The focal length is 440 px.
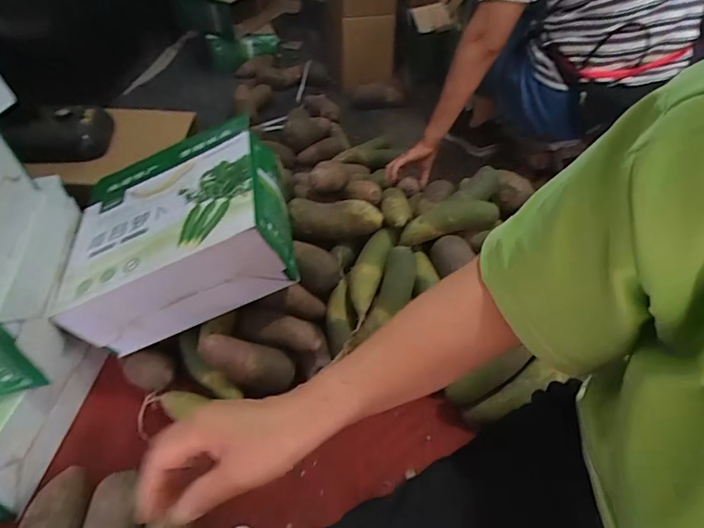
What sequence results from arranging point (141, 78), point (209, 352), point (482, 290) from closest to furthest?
point (482, 290) < point (209, 352) < point (141, 78)

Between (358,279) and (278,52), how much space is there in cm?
149.0

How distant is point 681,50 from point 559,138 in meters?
0.265

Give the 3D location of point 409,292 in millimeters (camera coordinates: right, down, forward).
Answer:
(103, 50, 783)

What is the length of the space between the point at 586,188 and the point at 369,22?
64.16 inches

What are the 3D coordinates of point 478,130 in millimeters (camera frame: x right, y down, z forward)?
(381, -403, 1326)

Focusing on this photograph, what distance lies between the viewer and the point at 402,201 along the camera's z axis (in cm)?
86.7

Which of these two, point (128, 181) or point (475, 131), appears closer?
point (128, 181)

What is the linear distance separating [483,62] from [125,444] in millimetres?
1010

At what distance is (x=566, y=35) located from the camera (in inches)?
34.19

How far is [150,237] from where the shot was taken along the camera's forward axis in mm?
694

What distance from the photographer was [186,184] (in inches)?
30.10

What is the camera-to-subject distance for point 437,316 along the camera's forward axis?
0.328m

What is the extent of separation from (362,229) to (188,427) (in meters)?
0.591

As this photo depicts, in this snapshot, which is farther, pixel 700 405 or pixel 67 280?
pixel 67 280

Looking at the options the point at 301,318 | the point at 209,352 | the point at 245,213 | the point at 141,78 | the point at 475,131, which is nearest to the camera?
the point at 245,213

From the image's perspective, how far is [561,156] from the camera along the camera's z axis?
1038mm

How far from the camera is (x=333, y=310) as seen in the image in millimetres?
786

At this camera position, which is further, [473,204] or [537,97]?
[537,97]

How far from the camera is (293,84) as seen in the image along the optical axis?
1.717 metres

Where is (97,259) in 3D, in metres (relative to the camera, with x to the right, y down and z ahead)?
(-0.417, -0.008, 0.718)

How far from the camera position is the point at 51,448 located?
2.211ft

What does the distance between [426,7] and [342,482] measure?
1.483 metres
